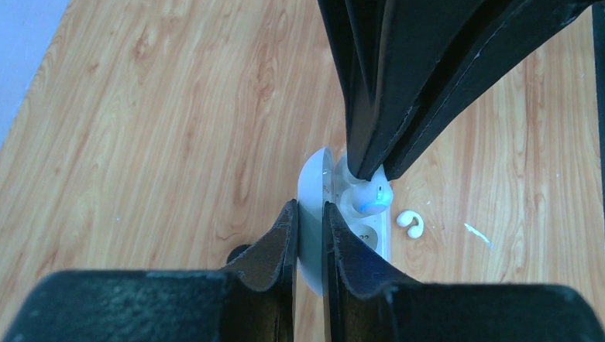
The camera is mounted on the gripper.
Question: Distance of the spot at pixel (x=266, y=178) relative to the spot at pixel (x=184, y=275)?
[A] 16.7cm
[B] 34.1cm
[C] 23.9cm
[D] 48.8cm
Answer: B

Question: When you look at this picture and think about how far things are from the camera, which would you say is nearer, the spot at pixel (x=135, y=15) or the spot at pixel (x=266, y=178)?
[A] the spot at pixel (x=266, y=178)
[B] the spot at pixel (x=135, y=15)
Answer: A

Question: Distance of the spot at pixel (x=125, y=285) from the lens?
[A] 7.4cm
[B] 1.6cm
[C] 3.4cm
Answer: C

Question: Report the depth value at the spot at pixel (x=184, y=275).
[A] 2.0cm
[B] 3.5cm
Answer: B

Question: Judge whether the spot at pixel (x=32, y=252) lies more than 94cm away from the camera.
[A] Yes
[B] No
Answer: B

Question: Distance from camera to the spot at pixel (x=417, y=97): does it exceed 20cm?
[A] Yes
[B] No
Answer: B

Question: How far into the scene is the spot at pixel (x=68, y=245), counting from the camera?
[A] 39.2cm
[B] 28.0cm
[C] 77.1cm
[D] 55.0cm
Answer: A

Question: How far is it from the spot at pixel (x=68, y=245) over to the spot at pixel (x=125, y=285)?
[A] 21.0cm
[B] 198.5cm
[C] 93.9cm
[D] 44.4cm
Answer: D

